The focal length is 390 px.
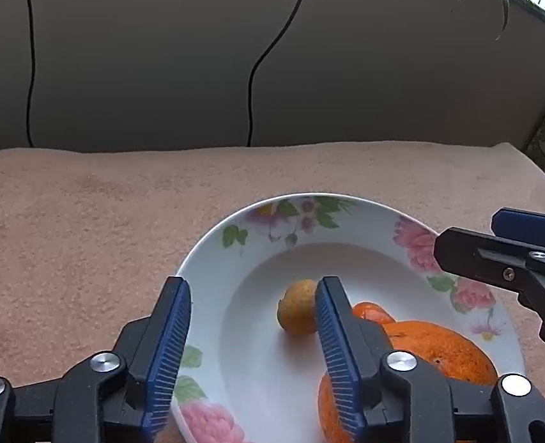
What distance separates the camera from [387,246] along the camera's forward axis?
221 mm

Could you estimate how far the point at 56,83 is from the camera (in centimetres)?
31.9

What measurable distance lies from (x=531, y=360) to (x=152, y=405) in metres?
0.243

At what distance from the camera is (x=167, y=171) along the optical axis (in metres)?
0.253

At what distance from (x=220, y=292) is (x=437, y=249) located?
0.315 ft

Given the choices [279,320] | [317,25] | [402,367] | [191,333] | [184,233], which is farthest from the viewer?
[317,25]

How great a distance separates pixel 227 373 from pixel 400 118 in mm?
473

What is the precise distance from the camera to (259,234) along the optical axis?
0.198 m

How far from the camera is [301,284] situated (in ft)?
0.597

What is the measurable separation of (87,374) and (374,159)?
0.967 feet

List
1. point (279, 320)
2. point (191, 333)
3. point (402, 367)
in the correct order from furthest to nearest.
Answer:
1. point (279, 320)
2. point (191, 333)
3. point (402, 367)

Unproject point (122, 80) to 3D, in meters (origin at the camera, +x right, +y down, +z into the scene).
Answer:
(-0.145, -0.135, 0.345)

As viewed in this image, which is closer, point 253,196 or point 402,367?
point 402,367

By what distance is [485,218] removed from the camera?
308 mm

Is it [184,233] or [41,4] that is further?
[41,4]

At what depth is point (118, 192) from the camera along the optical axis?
22.7 cm

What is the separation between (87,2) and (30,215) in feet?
0.685

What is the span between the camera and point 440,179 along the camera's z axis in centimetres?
33.2

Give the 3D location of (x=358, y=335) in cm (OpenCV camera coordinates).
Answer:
(2.1, 2.8, 9.1)

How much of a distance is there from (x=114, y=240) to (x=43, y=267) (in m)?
0.043

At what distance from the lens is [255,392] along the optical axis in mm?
158

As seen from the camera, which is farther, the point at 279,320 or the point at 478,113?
the point at 478,113

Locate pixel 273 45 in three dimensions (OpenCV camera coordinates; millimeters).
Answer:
(2, -178, 369)
